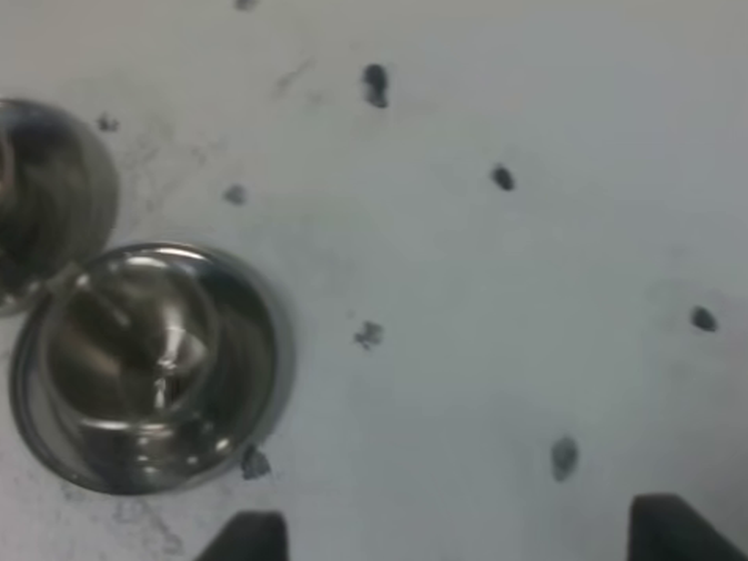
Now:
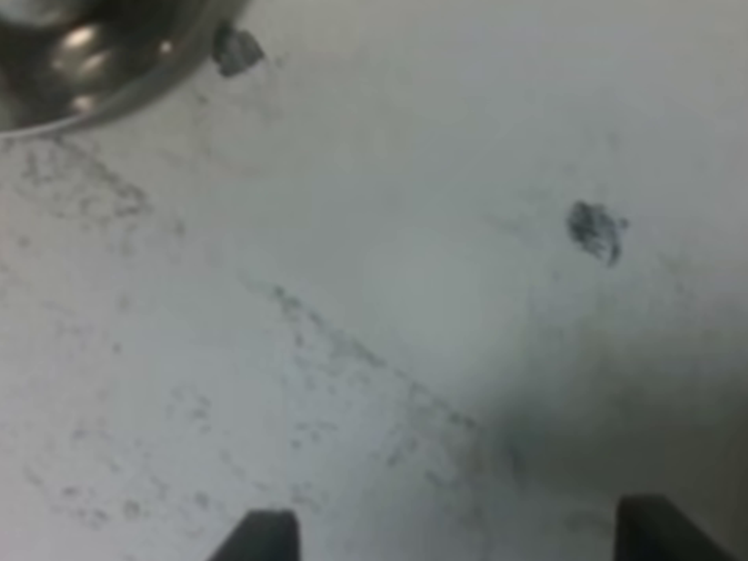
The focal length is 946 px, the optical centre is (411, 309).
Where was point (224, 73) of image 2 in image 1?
[245, 477]
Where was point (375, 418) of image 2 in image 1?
out of view
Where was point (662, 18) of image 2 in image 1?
[498, 499]
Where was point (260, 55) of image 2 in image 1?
[268, 470]
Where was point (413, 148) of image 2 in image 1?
[344, 546]
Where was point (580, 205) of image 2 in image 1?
out of view
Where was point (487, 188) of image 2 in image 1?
out of view
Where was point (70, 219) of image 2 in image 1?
[133, 549]
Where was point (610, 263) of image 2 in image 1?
out of view
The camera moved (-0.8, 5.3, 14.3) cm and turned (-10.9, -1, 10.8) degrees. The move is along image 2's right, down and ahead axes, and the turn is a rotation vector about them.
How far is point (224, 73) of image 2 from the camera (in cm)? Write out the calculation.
In image 1: (245, 477)
Lens distortion: small
Without the rotation = (245, 477) rotated by (10.9, 1, -10.8) degrees = (282, 322)
Disparity in y = 322 − 73 = 249 px
Pixels from centre = 322 − 309 = 13 px
Depth = (focal length × move down − pixels from centre × move ahead) ÷ disparity = (946 × 5.3 − 13 × 14.3) ÷ 249 = (5013.8 − 185.9) ÷ 249 = 4827.9 ÷ 249 = 19.4 cm
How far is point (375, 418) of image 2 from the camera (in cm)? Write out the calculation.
In image 1: out of view, so can't triangulate
Estimated depth ≈ 18.4 cm
